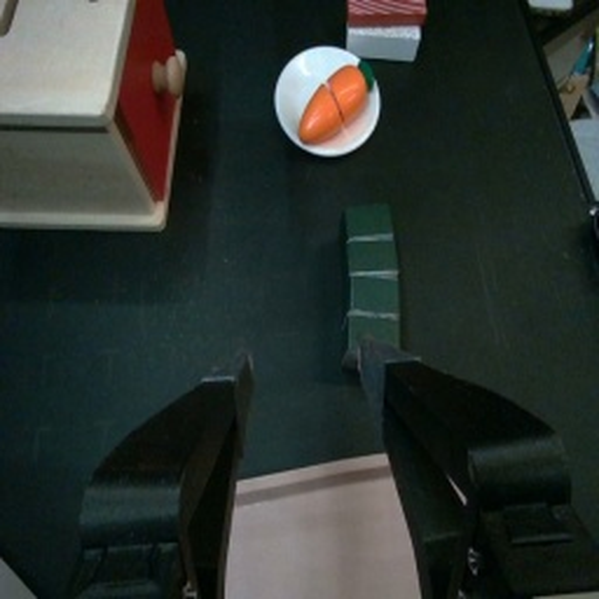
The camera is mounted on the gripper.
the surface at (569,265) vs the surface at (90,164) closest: the surface at (90,164)
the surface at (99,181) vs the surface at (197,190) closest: the surface at (99,181)
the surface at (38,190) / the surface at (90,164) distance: 0.060 meters
